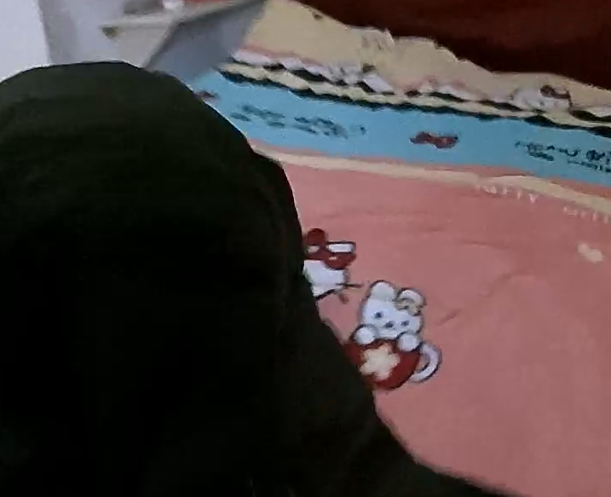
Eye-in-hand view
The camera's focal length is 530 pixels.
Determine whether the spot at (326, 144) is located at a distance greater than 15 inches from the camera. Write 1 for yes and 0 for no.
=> 1
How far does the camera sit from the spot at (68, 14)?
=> About 113.5 centimeters from the camera.
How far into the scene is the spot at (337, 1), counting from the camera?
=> The depth is 134.1 centimeters.
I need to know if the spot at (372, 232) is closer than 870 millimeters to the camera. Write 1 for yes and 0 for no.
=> 1
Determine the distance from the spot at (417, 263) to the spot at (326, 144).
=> ~37.2 centimeters
